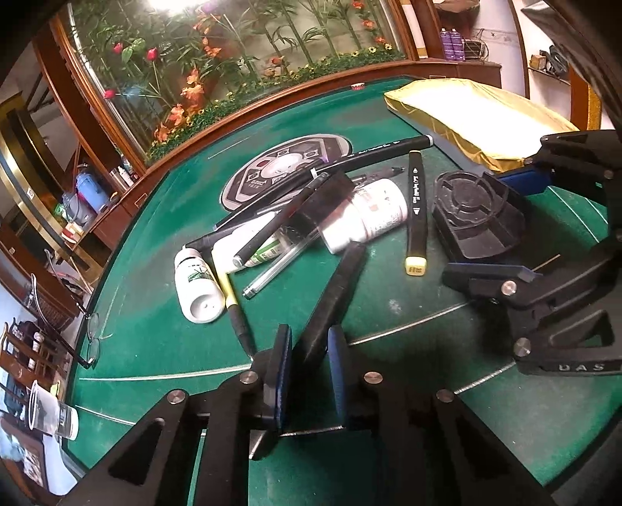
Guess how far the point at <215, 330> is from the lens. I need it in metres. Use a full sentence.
The depth of the point at <215, 330> is 0.171 metres.
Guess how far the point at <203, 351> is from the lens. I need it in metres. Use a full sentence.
The depth of the point at <203, 351> is 0.162 metres.
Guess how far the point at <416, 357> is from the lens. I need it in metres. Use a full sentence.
The depth of the point at <416, 357> is 0.110 metres.
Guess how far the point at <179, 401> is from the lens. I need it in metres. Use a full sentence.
The depth of the point at <179, 401> is 0.063 metres.
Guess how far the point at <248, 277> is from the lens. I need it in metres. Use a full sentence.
The depth of the point at <248, 277> is 0.192 metres.
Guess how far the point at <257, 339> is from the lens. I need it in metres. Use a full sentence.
The depth of the point at <257, 339> is 0.153 metres.
